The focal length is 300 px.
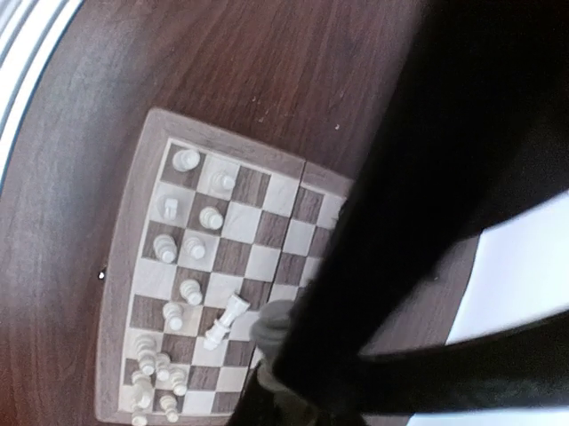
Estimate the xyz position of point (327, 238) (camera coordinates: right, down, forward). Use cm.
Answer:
(3.7, 2.7, 29.4)

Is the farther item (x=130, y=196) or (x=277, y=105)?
(x=277, y=105)

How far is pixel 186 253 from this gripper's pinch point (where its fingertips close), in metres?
0.161

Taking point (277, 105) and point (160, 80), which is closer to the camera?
point (160, 80)

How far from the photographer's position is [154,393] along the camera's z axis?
222 mm

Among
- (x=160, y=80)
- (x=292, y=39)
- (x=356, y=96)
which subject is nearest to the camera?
(x=160, y=80)

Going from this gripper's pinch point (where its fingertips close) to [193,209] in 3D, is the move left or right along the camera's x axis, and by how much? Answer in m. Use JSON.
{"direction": "left", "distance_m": 0.076}

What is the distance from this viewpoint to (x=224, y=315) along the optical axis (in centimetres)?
24.1

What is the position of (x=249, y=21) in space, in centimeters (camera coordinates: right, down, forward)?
(-3.9, -18.5, 25.3)

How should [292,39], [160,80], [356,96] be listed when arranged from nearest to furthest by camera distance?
[160,80], [292,39], [356,96]

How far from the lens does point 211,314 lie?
0.243 meters

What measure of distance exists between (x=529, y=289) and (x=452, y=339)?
0.614 ft

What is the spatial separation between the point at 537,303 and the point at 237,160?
0.565 m

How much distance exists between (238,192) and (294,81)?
0.131 m

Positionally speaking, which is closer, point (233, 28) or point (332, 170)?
point (233, 28)

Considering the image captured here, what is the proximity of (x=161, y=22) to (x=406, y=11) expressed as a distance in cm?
34.8

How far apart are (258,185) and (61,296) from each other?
0.200 meters

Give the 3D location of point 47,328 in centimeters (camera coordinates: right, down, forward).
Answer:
(-21.3, 10.4, 19.2)

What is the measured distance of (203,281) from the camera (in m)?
0.237

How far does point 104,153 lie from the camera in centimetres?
20.9

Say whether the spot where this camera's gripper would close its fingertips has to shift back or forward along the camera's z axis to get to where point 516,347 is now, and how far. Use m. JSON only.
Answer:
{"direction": "back", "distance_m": 0.061}

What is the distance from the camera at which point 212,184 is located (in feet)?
0.764

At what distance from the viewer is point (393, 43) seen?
348 mm

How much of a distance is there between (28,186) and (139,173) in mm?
102

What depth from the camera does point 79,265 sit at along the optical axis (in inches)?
8.11

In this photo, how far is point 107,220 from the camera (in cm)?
21.6

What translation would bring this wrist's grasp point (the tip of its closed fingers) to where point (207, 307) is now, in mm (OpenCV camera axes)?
(-71, 27, 149)
